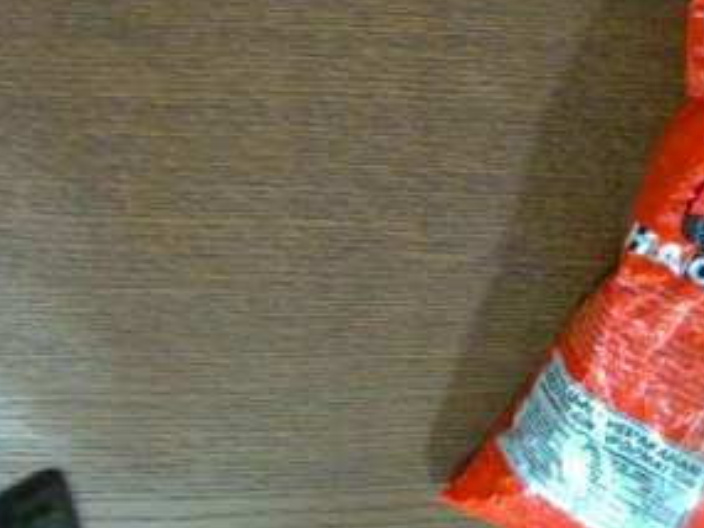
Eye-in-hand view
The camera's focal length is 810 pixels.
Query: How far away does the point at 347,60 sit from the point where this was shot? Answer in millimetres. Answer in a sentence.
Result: The camera sees the point at 347,60 at a depth of 176 mm.
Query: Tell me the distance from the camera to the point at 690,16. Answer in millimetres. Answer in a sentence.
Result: The image puts the point at 690,16 at a depth of 145 mm.
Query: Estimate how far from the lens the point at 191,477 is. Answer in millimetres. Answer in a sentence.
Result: The distance between the lens and the point at 191,477 is 230 mm.
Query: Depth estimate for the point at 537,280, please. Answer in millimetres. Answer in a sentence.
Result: In this image, the depth of the point at 537,280 is roughly 191 mm.
